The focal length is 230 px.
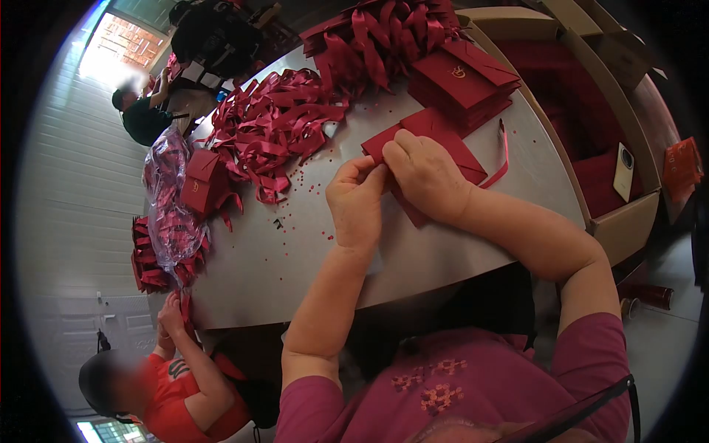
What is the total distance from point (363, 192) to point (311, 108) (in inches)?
10.40

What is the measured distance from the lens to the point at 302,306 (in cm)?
29.6

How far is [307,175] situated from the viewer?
0.403 metres

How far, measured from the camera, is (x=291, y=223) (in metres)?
0.403

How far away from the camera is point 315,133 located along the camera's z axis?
0.378 metres

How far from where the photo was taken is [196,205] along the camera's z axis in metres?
0.432

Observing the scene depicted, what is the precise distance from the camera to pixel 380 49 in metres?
0.309

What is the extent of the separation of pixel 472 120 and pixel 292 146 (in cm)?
32.6

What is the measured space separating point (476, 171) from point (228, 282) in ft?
1.783

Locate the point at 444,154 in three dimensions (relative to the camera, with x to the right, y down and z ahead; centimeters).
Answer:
(9.6, -9.5, 24.5)

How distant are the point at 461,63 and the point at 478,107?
0.321ft

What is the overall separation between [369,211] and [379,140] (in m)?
0.112

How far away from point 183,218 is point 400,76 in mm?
618

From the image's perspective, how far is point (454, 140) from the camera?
299 millimetres

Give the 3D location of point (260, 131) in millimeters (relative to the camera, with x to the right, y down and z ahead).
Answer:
(-234, -234, 440)

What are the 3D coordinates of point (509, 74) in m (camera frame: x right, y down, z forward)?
(0.241, -0.265, 0.246)

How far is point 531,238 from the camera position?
0.729 ft

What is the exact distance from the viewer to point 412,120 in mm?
301
